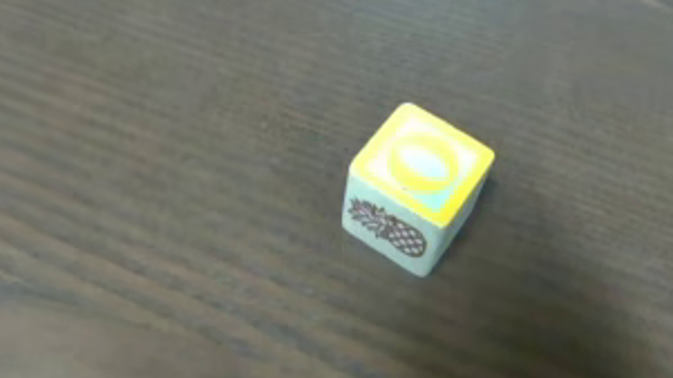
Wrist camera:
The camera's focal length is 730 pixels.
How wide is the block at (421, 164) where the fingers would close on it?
It measures about 3.2 centimetres.
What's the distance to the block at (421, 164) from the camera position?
19.2 centimetres from the camera.
